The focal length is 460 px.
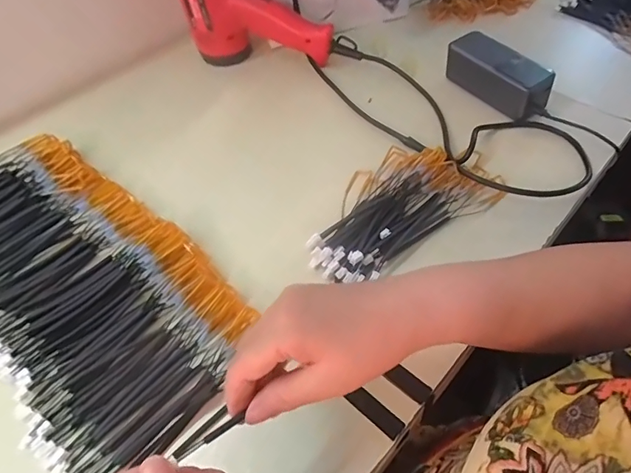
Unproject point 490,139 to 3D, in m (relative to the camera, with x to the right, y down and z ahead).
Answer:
(0.199, -0.110, 0.494)

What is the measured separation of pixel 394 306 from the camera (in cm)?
26.3

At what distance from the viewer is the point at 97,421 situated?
376 mm

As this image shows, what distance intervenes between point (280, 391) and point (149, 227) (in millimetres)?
265

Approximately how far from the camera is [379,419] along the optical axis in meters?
0.34

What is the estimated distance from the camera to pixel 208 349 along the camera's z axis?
0.39m

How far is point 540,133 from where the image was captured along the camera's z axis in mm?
501

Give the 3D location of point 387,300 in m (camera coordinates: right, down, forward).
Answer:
(0.043, 0.037, 0.264)

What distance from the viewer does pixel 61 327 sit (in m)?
0.43

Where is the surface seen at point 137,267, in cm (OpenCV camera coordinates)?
(-15.8, 2.7, 45.3)

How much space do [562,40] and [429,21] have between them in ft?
0.67

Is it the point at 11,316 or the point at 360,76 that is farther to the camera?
the point at 360,76

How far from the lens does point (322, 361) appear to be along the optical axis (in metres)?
0.26

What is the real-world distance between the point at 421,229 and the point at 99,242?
310 millimetres

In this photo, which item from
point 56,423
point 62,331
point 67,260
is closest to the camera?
point 56,423

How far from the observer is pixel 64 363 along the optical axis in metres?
0.41

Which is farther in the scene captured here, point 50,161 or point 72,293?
point 50,161

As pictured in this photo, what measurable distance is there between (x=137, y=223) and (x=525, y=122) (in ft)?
1.42

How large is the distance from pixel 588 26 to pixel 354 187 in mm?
472

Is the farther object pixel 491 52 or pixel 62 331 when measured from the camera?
pixel 491 52

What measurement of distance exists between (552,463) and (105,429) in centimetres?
31.2

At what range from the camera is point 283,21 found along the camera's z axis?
59.8 cm

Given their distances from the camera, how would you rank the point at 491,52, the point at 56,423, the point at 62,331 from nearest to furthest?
the point at 56,423
the point at 62,331
the point at 491,52
